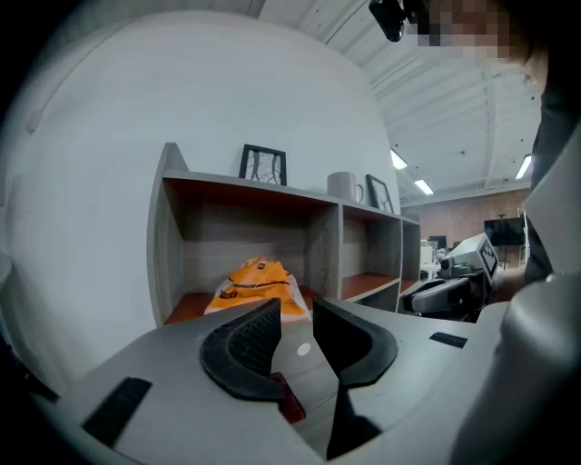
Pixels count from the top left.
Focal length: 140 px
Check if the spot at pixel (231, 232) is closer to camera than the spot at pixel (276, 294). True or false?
false
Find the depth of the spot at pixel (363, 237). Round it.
roughly 50 cm
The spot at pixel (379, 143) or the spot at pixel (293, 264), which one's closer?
the spot at pixel (293, 264)
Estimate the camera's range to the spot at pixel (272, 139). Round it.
roughly 35 cm
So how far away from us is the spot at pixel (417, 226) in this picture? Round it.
roughly 53 cm
